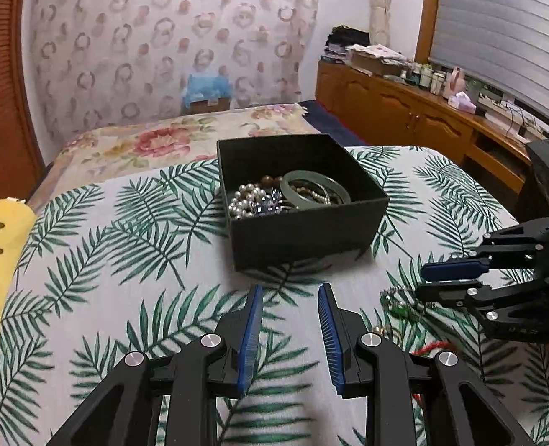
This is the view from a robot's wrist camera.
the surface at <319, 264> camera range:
8.4 in
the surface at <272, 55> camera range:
69.7 in
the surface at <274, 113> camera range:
51.2 in
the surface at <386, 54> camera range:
54.2 in
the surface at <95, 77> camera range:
52.6 in
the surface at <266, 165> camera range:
11.0 in
